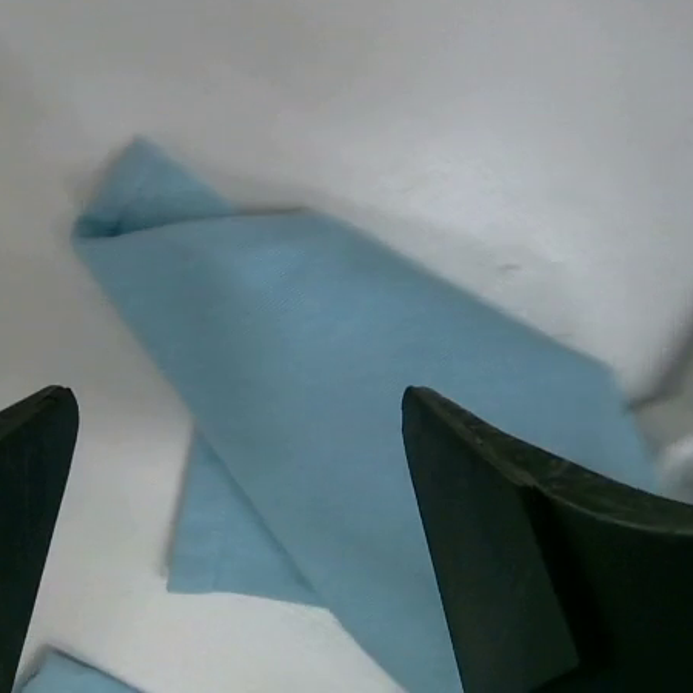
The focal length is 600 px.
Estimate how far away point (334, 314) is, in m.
0.261
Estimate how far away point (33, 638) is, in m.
0.296
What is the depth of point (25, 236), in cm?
25.1
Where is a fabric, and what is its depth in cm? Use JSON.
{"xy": [288, 327], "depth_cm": 26.0}
